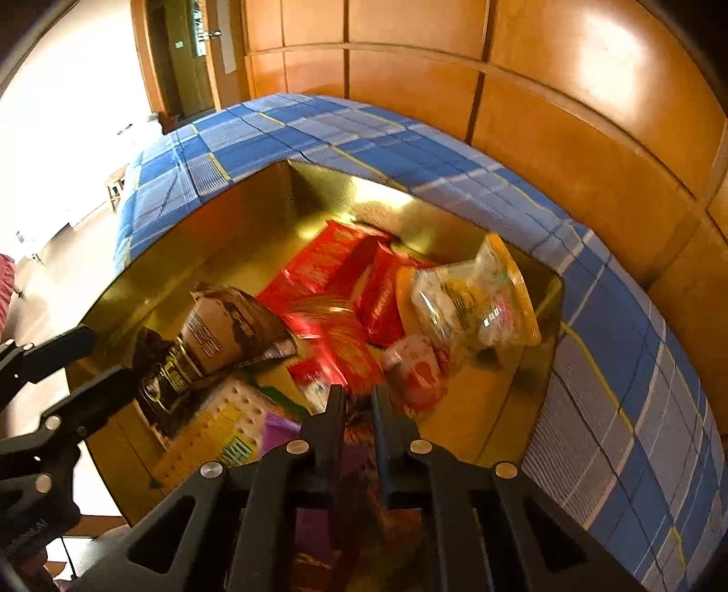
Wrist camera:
Distance of the point at (421,465) from the lens? A rough figure will do. -> around 7 cm
Identify whichever of the point at (460,142) and the point at (498,114) lies farther from the camera. -> the point at (460,142)
Report the depth value at the point at (313,452). A rough figure will do. -> around 8 cm
Which is more close to camera, the point at (369,497) or the point at (486,115)? -> the point at (369,497)
What is the depth value of the point at (209,154)? A rough figure will do. -> around 38 cm
How far is it from the point at (313,452) over to the point at (460,142)? A rough figure will do. -> around 49 cm
